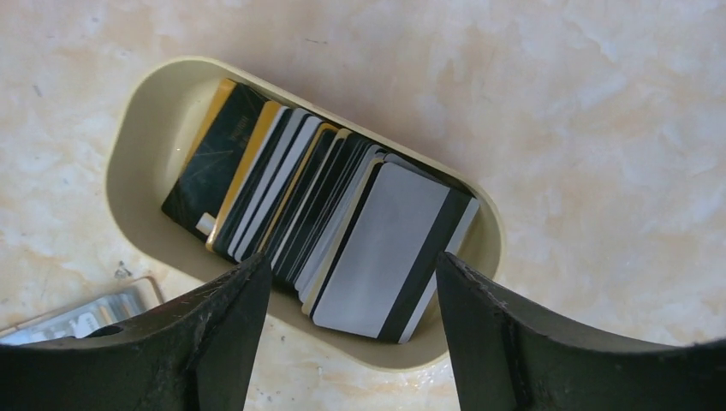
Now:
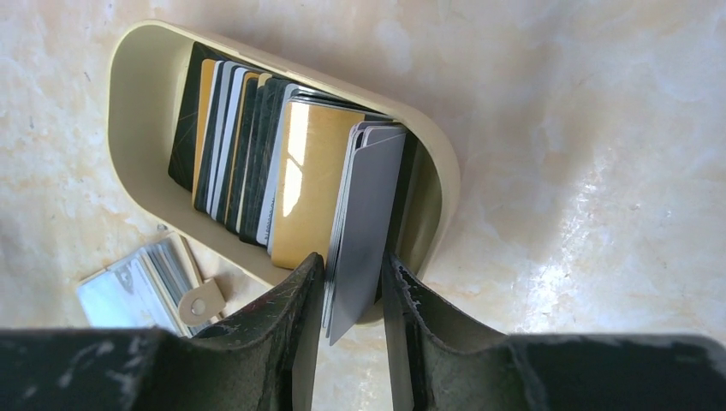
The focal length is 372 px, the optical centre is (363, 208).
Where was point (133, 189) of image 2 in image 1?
[129, 231]
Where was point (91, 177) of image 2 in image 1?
[14, 210]
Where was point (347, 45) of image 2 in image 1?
[385, 108]
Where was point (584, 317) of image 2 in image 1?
hidden
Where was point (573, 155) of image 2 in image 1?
[567, 218]
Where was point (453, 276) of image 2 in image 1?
hidden
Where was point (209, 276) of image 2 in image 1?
hidden
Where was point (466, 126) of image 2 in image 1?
[486, 189]
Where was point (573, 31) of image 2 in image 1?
[571, 126]
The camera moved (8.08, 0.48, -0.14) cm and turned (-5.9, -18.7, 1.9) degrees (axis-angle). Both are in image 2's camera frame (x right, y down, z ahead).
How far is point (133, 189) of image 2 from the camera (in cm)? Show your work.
Same point in image 1: (129, 231)
Lens distortion: small
Without the rotation = (129, 231) rotated by (5.9, 18.7, -1.9) degrees = (274, 197)
Parallax in x = 274 − 133 = 141 px
Pixels from centre = 274 − 363 = -89 px
Depth = (focal length × move right − pixels from centre × move ahead) / parallax = (372 × 8.08 − (-89) × (-0.14)) / 141 = (3005.76 − 12.46) / 141 = 2993.3 / 141 = 21.2 cm
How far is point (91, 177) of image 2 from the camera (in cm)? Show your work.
Same point in image 1: (14, 210)
Lens distortion: small
Without the rotation = (14, 210) rotated by (5.9, 18.7, -1.9) degrees = (193, 182)
Parallax in x = 193 − 91 = 102 px
Pixels from centre = 193 − 363 = -170 px
Depth = (focal length × move right − pixels from centre × move ahead) / parallax = (372 × 8.08 − (-170) × (-0.14)) / 102 = (3005.76 − 23.8) / 102 = 2981.96 / 102 = 29.2 cm
